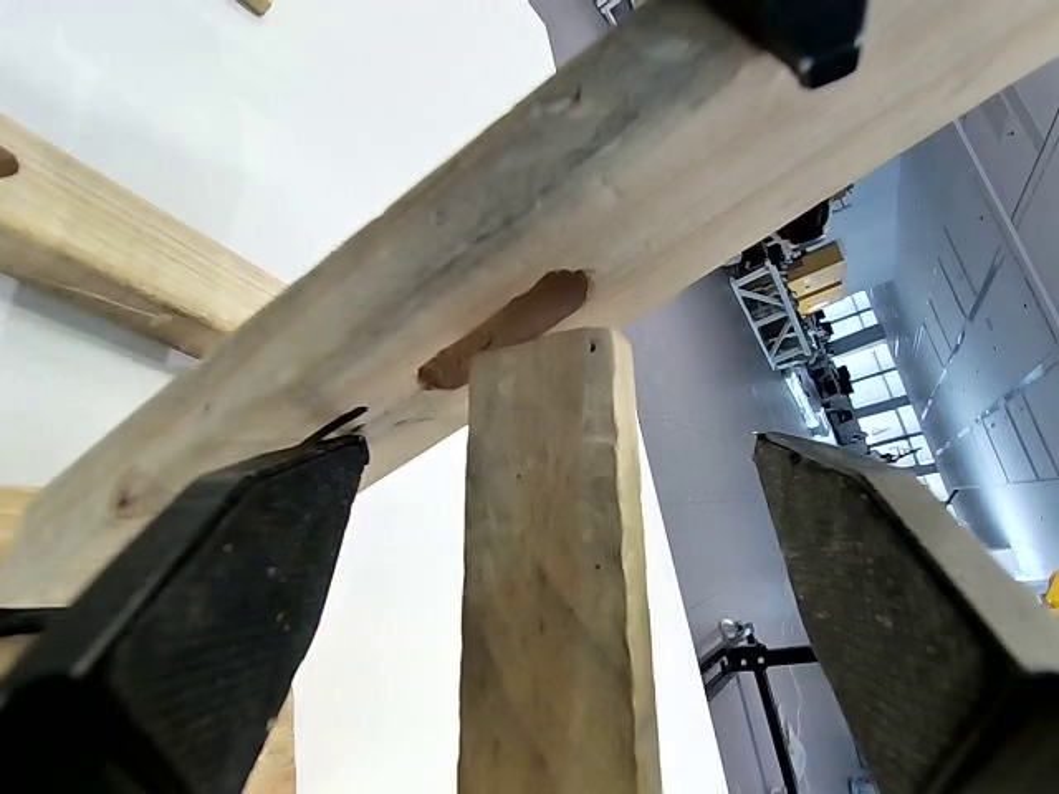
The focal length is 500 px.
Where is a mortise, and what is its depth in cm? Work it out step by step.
Location: (556, 296)
Opposite edges: (429, 389), (587, 273)
Span in pixels = √((587 - 429)² + (389 - 273)²) = 196 px
Real span ≈ 3.7 cm
Distance from the camera = focal length · real span / span in pixels = 500 · 3.7 / 196 = 9.4 cm
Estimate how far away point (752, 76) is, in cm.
6.3
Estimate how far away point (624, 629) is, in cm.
6.6
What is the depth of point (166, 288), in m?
0.175
